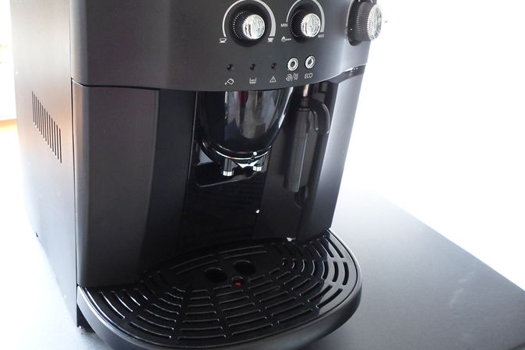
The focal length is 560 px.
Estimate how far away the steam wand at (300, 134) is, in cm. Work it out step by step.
Endpoints: (314, 93), (287, 190)
Physical span ≈ 9.6 cm
Apparent span = √((314 - 287)² + (190 - 93)²) = 101 px
Distance from the camera = focal length · physical span / apparent span = 560 · 9.6 / 101 = 53.2 cm
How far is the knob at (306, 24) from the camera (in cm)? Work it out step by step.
Endpoints: (290, 23), (322, 23)
Physical span ≈ 2.5 cm
Apparent span = 322 - 290 = 32 px
Distance from the camera = focal length · physical span / apparent span = 560 · 2.5 / 32 = 43.8 cm
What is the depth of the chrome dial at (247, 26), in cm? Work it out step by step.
Endpoints: (230, 27), (267, 26)
Physical span ≈ 2.8 cm
Apparent span = √((267 - 230)² + (27 - 26)²) = 37 px
Distance from the camera = focal length · physical span / apparent span = 560 · 2.8 / 37 = 42.4 cm
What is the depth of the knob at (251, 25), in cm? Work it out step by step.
Endpoints: (232, 27), (267, 27)
Physical span ≈ 2.7 cm
Apparent span = 267 - 232 = 35 px
Distance from the camera = focal length · physical span / apparent span = 560 · 2.7 / 35 = 43.2 cm
